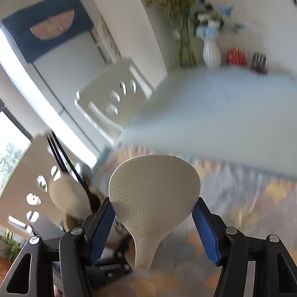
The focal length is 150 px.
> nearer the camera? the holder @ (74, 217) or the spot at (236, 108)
holder @ (74, 217)
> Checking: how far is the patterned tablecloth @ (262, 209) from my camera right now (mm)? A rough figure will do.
225
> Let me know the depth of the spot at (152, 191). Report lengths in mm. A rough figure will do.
104
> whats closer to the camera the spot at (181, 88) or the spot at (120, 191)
spot at (120, 191)
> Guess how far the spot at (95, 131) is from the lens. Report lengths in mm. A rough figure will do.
1098
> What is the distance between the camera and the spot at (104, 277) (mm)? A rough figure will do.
169
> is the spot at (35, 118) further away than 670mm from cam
yes
